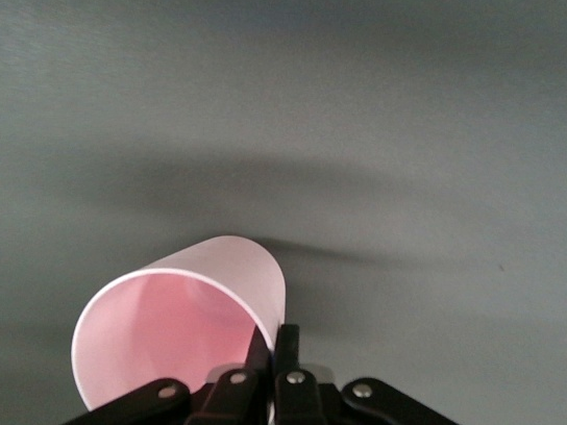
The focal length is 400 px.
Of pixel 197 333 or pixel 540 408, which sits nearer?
pixel 197 333

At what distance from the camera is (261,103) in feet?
0.70

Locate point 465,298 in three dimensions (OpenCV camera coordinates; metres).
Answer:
(0.106, 0.050, 0.230)

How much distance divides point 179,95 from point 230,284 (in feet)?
0.41

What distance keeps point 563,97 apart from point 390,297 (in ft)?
0.46

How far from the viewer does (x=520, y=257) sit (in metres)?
0.22

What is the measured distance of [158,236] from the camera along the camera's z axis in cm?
23.4

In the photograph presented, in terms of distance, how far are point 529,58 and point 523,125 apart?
0.110ft

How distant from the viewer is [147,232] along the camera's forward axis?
0.768ft

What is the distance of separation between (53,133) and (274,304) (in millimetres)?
159

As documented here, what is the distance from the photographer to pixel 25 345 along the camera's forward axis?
256 millimetres

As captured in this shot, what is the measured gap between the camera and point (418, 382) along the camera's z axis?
0.24 metres

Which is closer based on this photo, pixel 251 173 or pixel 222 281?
pixel 222 281

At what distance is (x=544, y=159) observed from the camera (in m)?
0.21

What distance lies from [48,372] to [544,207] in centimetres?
31.4

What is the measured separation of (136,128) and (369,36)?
133 mm

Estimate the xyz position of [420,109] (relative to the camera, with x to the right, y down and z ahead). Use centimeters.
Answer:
(7.2, -5.4, 21.0)

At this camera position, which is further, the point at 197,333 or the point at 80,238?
the point at 80,238

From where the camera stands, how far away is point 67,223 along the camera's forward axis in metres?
0.24

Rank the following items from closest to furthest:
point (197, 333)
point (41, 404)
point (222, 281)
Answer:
point (222, 281), point (197, 333), point (41, 404)

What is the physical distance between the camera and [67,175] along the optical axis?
230 mm

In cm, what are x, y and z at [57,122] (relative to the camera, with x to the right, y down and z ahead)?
(-12.4, -5.0, 22.4)

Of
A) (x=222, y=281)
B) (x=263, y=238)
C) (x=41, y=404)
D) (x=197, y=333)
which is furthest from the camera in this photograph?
(x=41, y=404)
